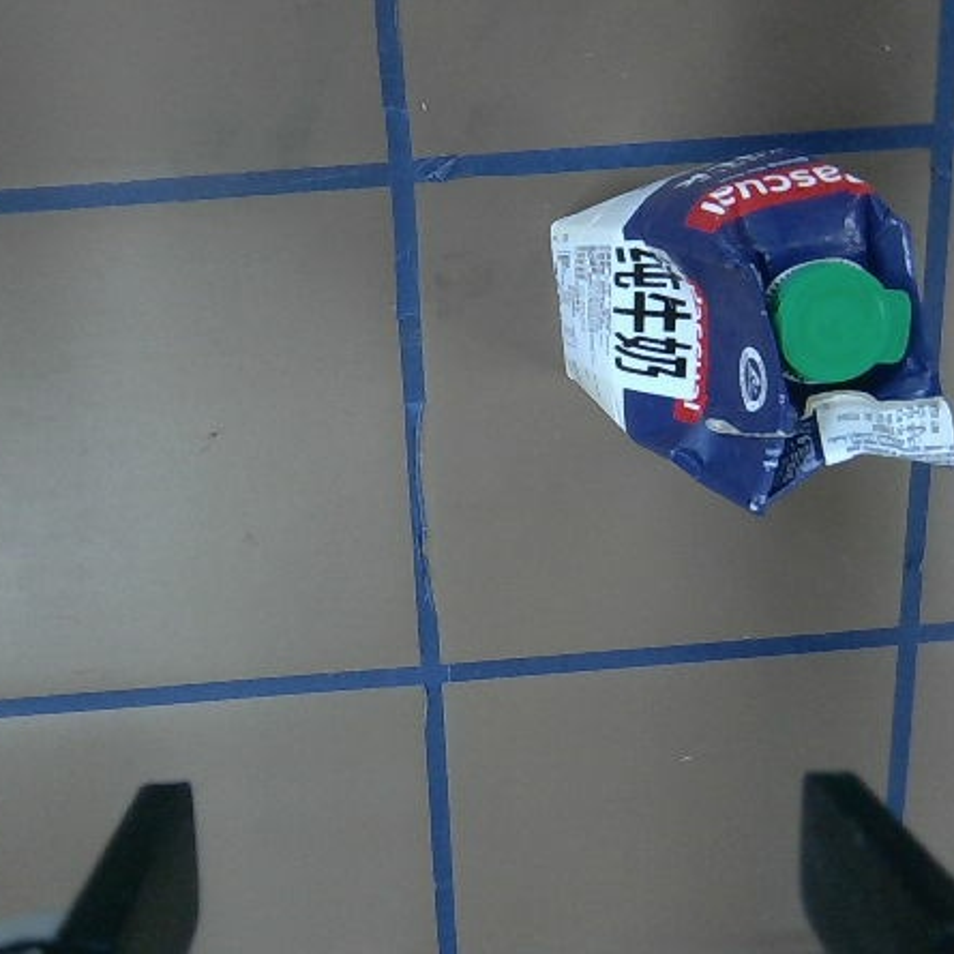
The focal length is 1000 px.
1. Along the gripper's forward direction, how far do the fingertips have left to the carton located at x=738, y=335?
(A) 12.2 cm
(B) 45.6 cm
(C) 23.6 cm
A
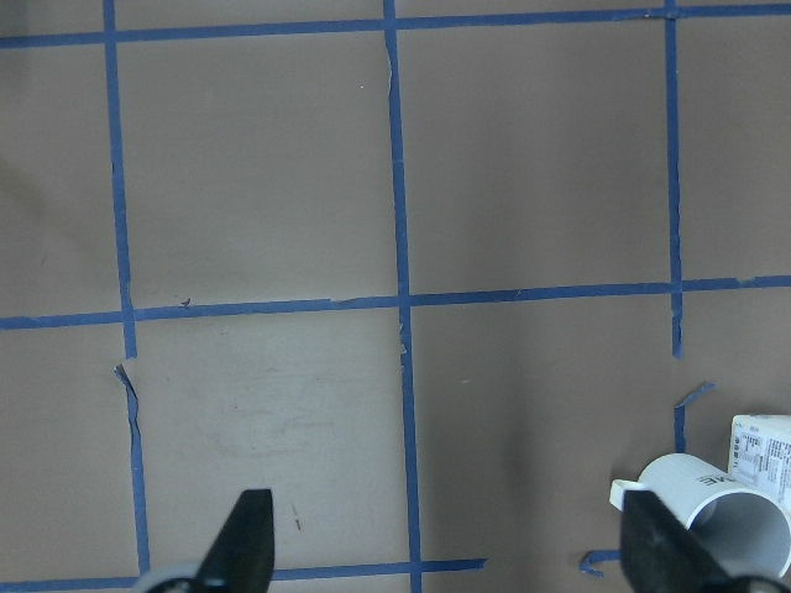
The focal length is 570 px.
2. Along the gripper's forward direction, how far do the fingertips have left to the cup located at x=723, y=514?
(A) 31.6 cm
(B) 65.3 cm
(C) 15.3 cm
A
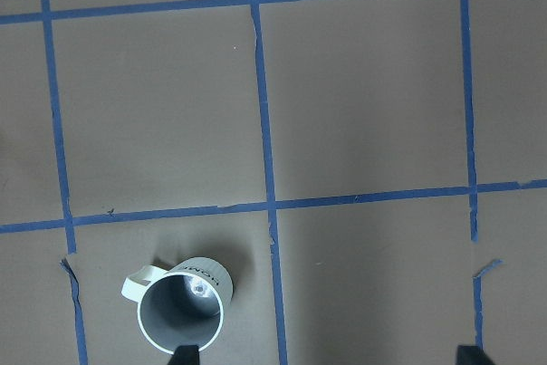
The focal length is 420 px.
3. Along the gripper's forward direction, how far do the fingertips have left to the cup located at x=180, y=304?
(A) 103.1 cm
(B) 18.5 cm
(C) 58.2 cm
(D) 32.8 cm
D
